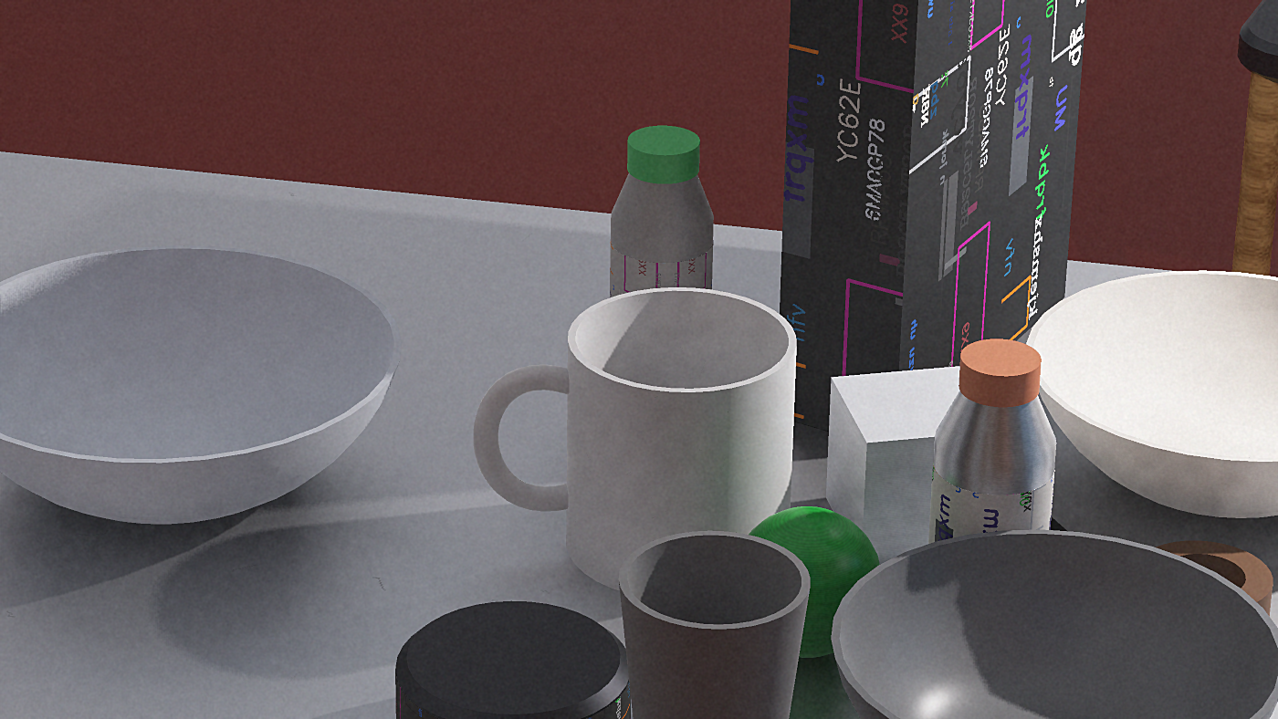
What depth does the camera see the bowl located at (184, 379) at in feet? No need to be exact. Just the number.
5

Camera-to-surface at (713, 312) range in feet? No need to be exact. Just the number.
5

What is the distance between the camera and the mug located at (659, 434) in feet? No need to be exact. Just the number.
5

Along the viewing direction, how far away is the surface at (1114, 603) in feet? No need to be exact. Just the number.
5

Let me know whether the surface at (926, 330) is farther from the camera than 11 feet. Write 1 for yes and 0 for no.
0

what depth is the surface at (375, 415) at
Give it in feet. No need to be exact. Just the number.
5

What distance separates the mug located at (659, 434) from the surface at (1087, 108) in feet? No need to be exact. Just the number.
8

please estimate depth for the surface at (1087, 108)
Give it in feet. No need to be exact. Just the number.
13

